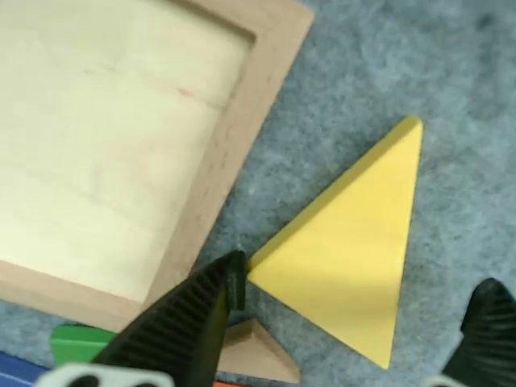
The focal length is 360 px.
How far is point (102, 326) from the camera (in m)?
0.13
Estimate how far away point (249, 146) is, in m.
0.09
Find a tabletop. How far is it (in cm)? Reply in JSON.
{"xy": [451, 72], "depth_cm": 9.2}
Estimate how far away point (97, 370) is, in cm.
7.1
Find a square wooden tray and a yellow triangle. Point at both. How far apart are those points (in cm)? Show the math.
Square wooden tray: pixel (242, 137), depth: about 9.2 cm
Yellow triangle: pixel (347, 266), depth: about 10.7 cm
Offset in the image plane: about 4.7 cm
Depth offset = 10.7 - 9.2 = 1.5 cm
Total distance = sqrt(offset in the image plane^2 + depth offset^2) = sqrt(4.7^2 + 1.5^2) = 4.9 cm
